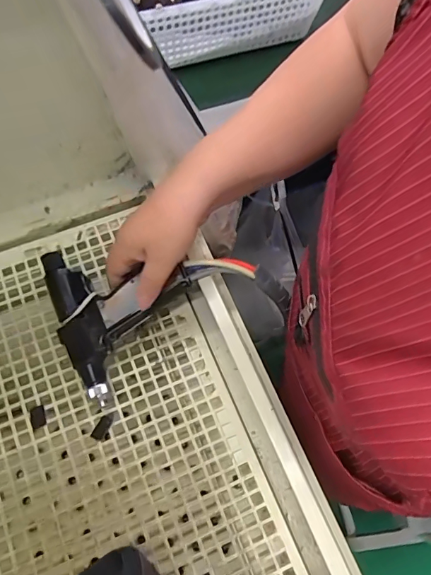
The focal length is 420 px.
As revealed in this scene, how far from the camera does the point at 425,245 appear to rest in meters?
0.206

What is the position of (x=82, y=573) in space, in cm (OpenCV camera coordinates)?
(-11.3, 24.2, 34.5)

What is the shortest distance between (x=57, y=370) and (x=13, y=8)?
296 mm

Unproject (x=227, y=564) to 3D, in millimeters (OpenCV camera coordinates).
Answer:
(10, 241, 345)

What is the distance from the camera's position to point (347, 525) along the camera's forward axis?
94.0 centimetres

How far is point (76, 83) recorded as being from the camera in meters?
0.407

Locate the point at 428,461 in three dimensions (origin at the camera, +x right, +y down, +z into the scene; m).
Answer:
(0.097, 0.079, 0.179)

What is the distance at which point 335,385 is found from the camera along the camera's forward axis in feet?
0.815

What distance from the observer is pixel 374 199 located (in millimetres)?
237

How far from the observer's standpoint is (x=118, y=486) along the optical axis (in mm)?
373

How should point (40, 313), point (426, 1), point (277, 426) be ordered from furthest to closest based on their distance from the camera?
point (40, 313) → point (277, 426) → point (426, 1)

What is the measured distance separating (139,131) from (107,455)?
0.308m

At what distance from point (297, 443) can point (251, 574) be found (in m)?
0.119

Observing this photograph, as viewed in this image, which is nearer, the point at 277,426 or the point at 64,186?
the point at 277,426

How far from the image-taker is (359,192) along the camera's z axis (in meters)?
0.249

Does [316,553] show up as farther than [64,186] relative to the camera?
No

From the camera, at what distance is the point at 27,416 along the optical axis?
0.403 m

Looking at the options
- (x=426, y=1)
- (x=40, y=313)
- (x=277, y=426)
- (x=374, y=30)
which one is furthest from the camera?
(x=40, y=313)

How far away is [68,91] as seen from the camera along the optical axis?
0.413 metres

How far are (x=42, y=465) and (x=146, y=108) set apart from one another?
324mm

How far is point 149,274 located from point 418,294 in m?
0.239

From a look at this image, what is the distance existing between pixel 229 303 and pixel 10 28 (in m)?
0.290
